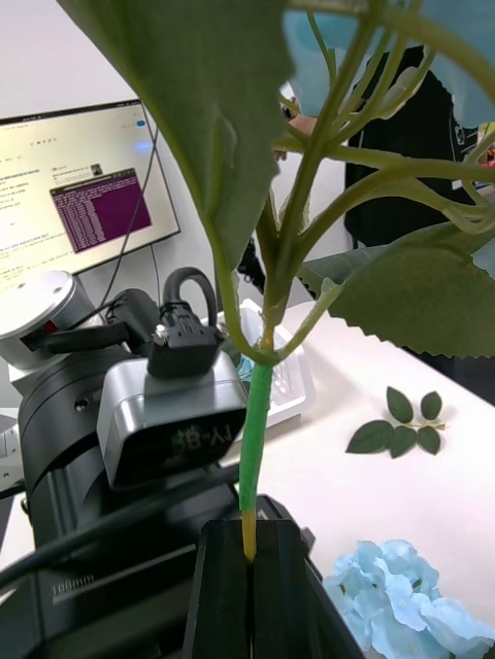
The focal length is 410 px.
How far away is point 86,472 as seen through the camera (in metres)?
0.164

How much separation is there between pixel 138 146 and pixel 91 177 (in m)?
0.268

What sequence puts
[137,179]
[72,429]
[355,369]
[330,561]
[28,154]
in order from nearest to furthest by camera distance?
[72,429] → [330,561] → [355,369] → [28,154] → [137,179]

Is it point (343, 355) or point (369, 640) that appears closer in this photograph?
point (369, 640)

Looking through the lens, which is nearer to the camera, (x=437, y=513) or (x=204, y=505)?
(x=204, y=505)

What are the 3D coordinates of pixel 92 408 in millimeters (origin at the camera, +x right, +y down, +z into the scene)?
(-71, 37, 191)

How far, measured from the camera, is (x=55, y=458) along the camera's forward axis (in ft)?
0.567

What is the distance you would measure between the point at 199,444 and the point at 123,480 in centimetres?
2.7

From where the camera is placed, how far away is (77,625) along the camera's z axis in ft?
0.394

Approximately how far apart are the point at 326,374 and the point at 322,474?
23.3 cm

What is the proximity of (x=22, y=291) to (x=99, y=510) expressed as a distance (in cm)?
17.4

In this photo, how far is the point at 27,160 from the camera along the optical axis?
62.34 inches

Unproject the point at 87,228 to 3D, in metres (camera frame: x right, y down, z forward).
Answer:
(-0.666, -0.443, 1.736)

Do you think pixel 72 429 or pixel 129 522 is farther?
pixel 72 429

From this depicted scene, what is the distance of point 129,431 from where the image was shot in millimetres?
108

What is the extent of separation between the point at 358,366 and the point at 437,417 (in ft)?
0.609

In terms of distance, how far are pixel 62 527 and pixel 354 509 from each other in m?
0.427

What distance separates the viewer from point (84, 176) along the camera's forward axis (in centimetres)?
170.3

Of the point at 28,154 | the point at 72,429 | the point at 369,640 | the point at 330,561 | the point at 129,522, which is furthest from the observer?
the point at 28,154

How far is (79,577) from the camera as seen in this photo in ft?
0.427

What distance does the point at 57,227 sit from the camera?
1672mm

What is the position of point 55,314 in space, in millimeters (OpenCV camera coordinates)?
(-112, -10, 241)

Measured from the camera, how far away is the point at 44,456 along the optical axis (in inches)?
7.03
